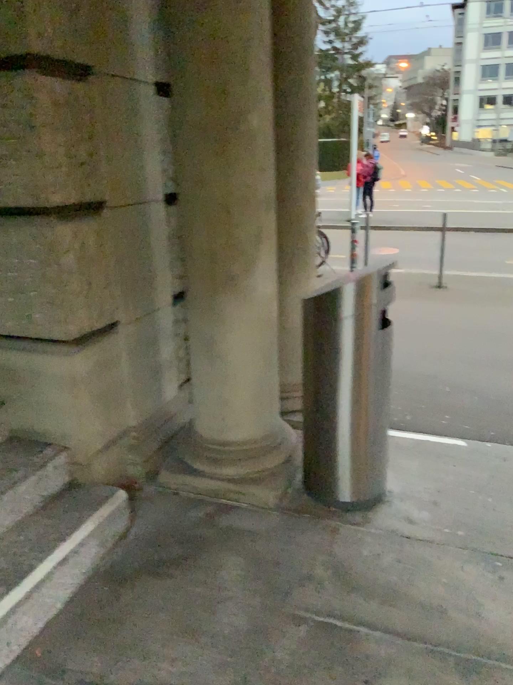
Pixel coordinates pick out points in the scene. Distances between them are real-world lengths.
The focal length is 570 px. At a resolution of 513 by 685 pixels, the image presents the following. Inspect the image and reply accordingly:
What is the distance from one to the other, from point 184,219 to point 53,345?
29.2 inches

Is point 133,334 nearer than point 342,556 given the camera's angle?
No

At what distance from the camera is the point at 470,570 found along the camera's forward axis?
80.4 inches

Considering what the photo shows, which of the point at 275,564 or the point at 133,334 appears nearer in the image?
the point at 275,564

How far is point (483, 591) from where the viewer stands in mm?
1940

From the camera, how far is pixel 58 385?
2344 mm

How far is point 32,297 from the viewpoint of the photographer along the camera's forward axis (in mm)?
2240

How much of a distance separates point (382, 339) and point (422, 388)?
1.98m

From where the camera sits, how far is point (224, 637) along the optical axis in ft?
5.83

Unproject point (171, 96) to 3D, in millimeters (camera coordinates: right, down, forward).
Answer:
(-375, -1060, 2523)

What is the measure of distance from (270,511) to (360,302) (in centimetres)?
97

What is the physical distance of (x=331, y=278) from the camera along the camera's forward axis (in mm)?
3047

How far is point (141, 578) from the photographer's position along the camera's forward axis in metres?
2.04

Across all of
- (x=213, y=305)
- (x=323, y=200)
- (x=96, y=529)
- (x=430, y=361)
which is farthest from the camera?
(x=430, y=361)

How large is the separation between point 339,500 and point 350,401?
452 mm

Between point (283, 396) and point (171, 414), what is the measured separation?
619mm

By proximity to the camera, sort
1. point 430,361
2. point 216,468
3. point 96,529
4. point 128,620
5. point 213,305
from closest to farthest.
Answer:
point 128,620, point 96,529, point 213,305, point 216,468, point 430,361

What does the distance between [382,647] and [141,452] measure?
1.36 m

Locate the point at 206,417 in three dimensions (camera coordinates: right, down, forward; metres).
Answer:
(-0.23, 0.37, 2.57)

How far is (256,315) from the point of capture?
7.74 ft

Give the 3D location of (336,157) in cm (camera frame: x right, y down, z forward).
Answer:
(42, -91, 293)

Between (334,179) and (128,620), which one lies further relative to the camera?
(334,179)

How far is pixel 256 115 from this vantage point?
2.14m
